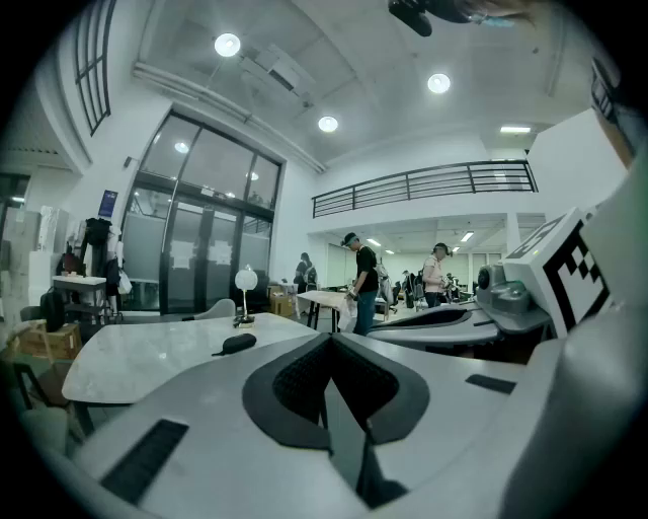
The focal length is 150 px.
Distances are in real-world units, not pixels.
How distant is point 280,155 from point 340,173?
1882 mm

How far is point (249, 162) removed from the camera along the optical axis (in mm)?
3489

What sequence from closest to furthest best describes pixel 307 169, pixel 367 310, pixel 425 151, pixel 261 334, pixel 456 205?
pixel 261 334 → pixel 367 310 → pixel 456 205 → pixel 425 151 → pixel 307 169

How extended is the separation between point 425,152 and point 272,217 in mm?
4364

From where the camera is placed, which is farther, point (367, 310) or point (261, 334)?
point (367, 310)

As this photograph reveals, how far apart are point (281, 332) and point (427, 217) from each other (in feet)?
11.27

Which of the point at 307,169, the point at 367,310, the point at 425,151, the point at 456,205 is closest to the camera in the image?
the point at 367,310

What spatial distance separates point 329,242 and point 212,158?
4.37 meters

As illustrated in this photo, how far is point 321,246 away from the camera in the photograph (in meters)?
5.21

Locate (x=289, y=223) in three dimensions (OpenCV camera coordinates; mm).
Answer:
(-1092, -1001, 4196)

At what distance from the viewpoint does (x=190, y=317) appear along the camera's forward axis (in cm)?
103.5

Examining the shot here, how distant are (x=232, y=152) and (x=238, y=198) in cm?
126.4

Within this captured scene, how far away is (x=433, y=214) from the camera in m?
2.81

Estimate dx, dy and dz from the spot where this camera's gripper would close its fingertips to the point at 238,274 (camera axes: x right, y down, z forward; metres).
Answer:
(-0.522, 0.035, 0.699)

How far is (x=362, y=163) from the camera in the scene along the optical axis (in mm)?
3975

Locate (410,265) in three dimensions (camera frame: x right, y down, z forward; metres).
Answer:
(3.130, 0.232, 5.395)

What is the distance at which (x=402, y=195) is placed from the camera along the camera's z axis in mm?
3315

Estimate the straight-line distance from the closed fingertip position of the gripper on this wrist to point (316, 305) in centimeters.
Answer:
242.3

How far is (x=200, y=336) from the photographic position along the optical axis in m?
0.59

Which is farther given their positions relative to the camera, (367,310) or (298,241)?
(298,241)

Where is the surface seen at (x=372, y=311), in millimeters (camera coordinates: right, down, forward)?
(671, 801, 2211)

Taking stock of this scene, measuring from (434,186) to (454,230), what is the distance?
1.49m

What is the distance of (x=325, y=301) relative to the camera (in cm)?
196.1

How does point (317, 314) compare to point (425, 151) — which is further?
point (425, 151)

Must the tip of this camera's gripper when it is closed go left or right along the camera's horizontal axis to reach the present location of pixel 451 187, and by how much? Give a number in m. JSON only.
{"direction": "right", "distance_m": 2.660}

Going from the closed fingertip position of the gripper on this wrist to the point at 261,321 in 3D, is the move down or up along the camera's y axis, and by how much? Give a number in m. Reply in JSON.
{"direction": "down", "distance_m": 0.368}

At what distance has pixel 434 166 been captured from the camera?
2.78 metres
